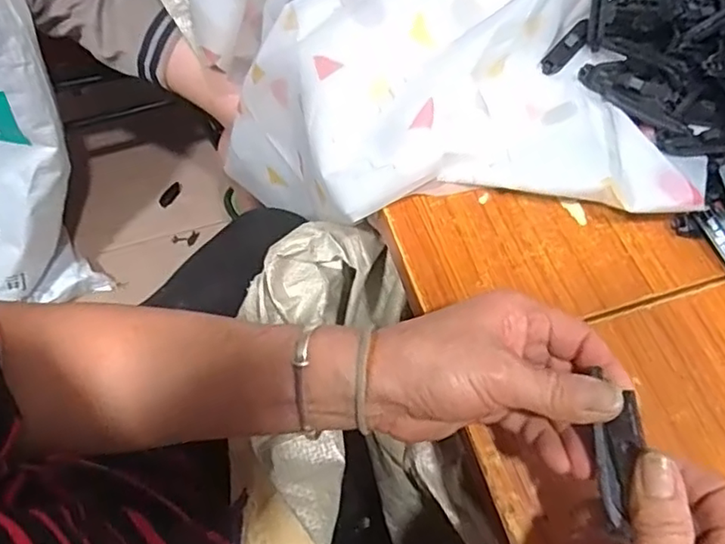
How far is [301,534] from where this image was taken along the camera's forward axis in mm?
372

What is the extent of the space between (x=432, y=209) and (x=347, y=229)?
0.407 ft

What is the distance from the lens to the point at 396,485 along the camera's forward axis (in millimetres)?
562

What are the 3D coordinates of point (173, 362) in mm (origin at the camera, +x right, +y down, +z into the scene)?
(-100, 47, 326)

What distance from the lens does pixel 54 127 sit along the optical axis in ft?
2.54

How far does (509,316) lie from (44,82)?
0.68 meters

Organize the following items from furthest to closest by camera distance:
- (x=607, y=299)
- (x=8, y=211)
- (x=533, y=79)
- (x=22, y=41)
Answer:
(x=8, y=211)
(x=22, y=41)
(x=533, y=79)
(x=607, y=299)

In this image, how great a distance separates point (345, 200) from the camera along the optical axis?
1.474 ft

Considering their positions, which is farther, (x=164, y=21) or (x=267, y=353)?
(x=164, y=21)

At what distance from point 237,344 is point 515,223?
0.23 m

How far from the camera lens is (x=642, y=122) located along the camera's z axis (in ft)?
1.53

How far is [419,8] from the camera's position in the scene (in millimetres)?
512

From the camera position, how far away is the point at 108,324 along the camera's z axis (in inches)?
12.89

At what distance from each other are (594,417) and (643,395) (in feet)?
0.42

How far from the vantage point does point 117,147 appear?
1182 millimetres

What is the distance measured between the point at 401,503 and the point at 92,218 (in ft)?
2.60

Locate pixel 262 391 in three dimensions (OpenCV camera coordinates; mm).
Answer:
(-51, 60, 317)

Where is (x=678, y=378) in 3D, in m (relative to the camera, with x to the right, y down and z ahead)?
(0.205, 0.068, 0.401)

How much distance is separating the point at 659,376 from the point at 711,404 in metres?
0.03

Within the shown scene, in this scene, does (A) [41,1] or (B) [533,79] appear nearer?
(B) [533,79]

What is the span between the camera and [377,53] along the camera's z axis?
1.630ft

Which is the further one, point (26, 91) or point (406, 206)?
point (26, 91)

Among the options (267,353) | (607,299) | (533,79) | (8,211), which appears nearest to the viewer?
(267,353)
